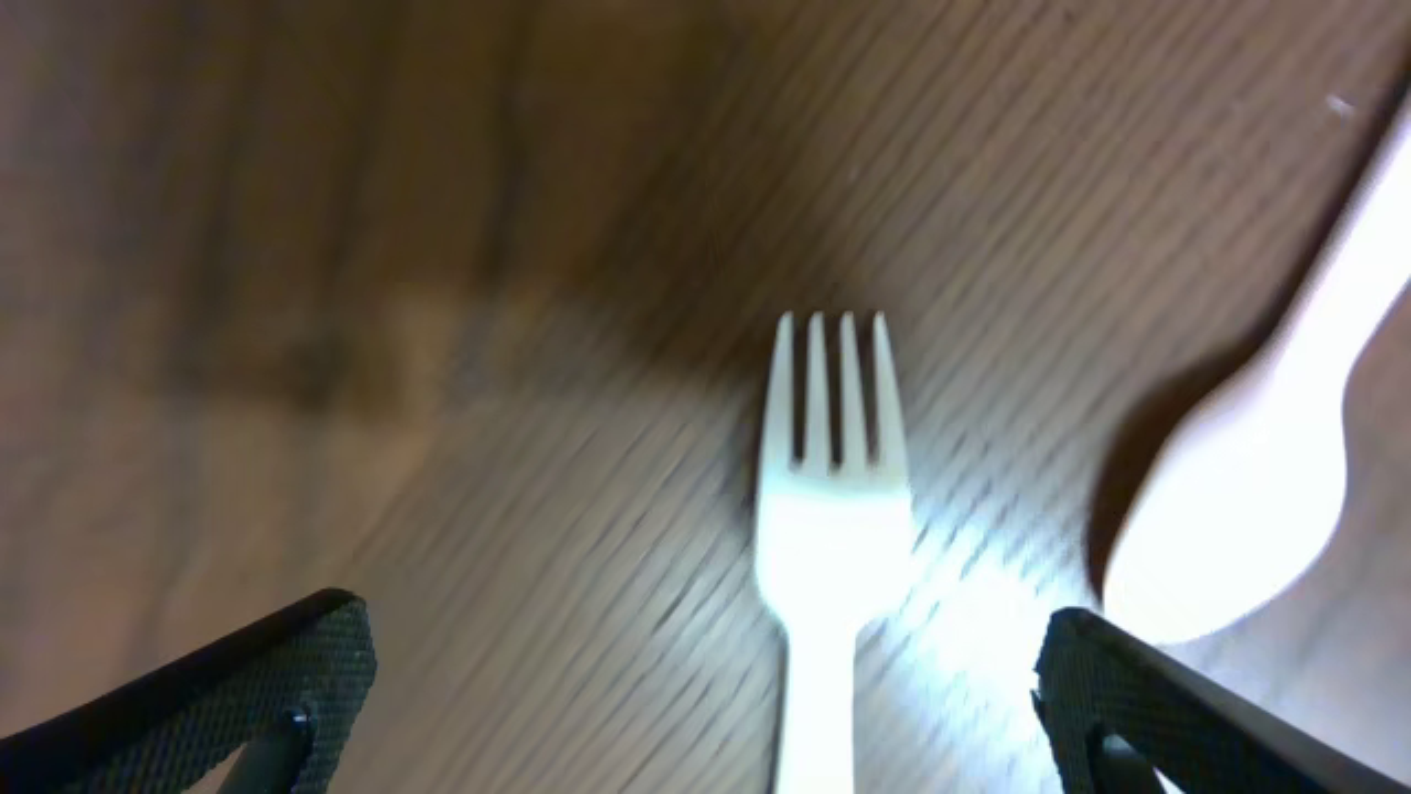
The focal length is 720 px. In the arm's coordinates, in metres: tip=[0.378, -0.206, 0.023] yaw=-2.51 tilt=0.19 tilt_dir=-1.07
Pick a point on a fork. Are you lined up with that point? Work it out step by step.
Fork: at (834, 530)
Going straight down, the gripper lands at: (694, 542)
Offset right in the picture ≈ 0.024 m
Offset up in the picture ≈ 0.004 m
Picture right, in the arm's axes = (cos(yaw), sin(yaw)) = (cos(-2.51), sin(-2.51)) = (-0.807, -0.590)
Picture up, in the arm's axes = (-sin(yaw), cos(yaw)) = (0.590, -0.807)
Move = offset right · picture right + offset up · picture up = 0.024 · (-0.807, -0.590) + 0.004 · (0.590, -0.807) = (-0.017, -0.017) m
New position = tip + move = (0.378, -0.206) + (-0.017, -0.017) = (0.361, -0.223) m
Distance to move = √((-0.017)² + (-0.017)²) = 0.024 m
Lined up (within 0.02 m)? 0.024 ≥ 0.02, so no
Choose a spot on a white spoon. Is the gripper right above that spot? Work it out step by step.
White spoon: at (1231, 519)
Going straight down, the gripper lands at: (694, 542)
Offset right in the picture ≈ 0.092 m
Offset up in the picture ≈ 0.007 m
Picture right, in the arm's axes = (cos(yaw), sin(yaw)) = (cos(-2.51), sin(-2.51)) = (-0.807, -0.590)
Picture up, in the arm's axes = (-sin(yaw), cos(yaw)) = (0.590, -0.807)
Move = offset right · picture right + offset up · picture up = 0.092 · (-0.807, -0.590) + 0.007 · (0.590, -0.807) = (-0.070, -0.060) m
New position = tip + move = (0.378, -0.206) + (-0.070, -0.060) = (0.308, -0.266) m
Distance to move = √((-0.070)² + (-0.060)²) = 0.092 m
Lined up (within 0.02 m)? 0.092 ≥ 0.02, so no
